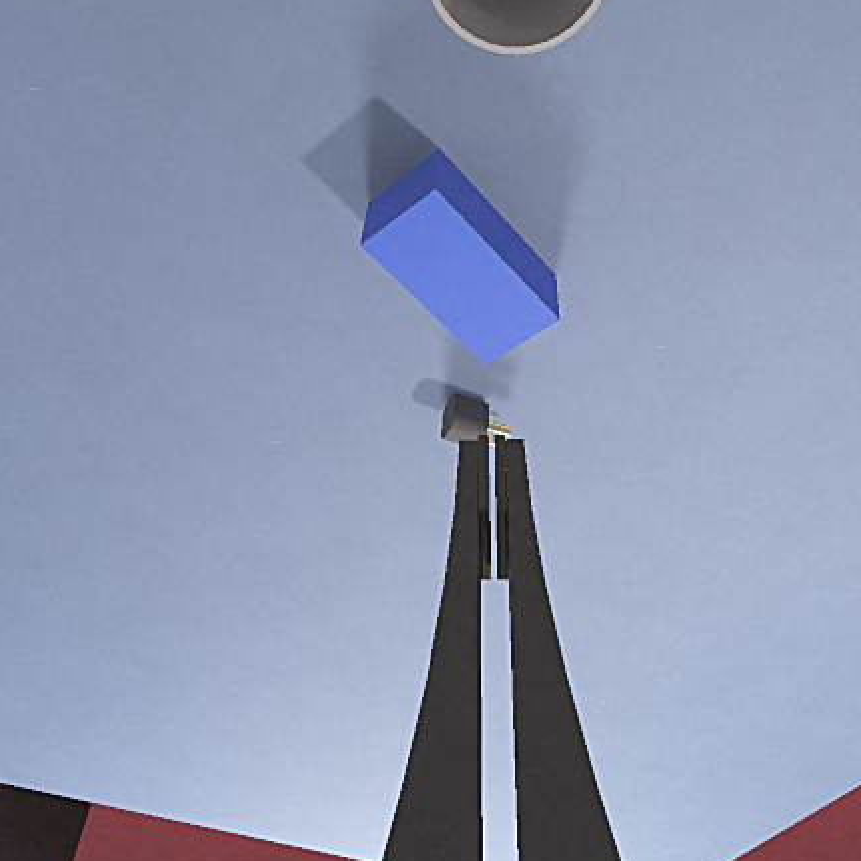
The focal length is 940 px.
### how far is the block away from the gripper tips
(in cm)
37.6 centimetres

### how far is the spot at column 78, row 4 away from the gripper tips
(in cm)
43.7 centimetres

